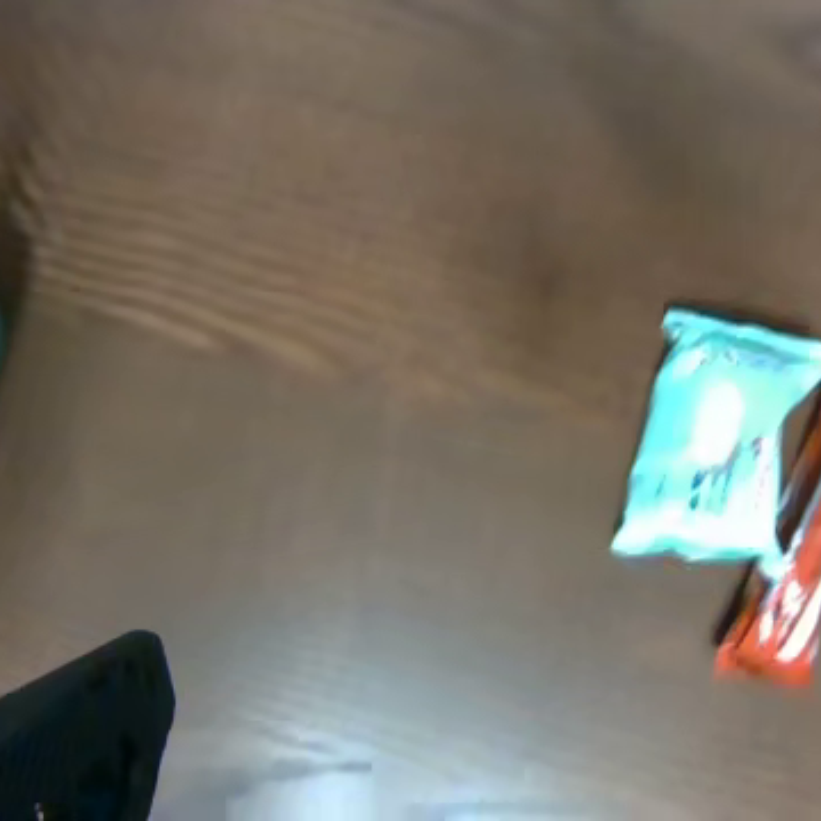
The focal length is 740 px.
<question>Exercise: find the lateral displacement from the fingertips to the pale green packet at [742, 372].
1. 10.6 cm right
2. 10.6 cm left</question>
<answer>1</answer>
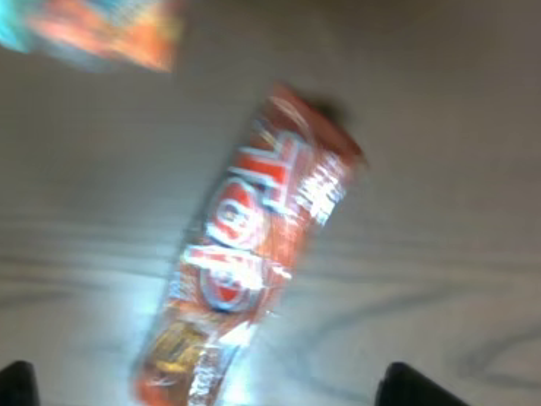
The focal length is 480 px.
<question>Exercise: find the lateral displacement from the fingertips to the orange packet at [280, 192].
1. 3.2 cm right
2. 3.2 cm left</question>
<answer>1</answer>
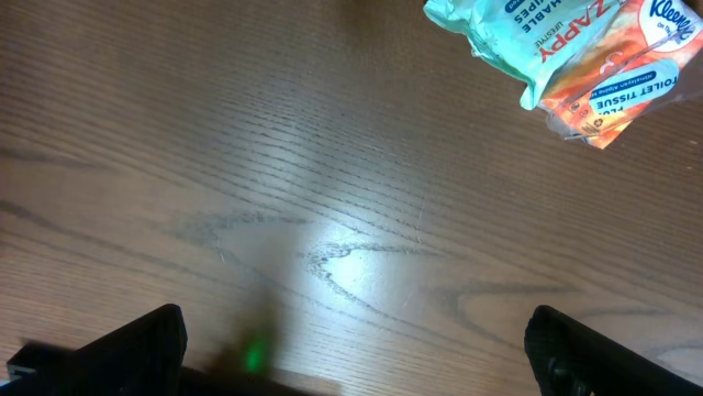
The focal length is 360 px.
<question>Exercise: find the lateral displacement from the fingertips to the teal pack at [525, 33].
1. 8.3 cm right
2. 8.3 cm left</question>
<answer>1</answer>
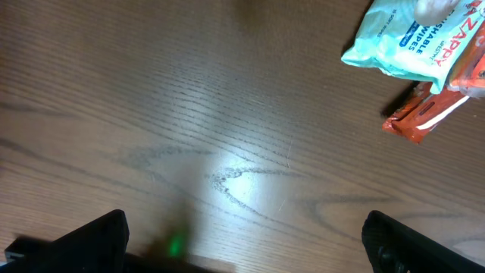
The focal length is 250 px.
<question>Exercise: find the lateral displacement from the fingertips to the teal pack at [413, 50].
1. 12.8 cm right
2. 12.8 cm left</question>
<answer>1</answer>
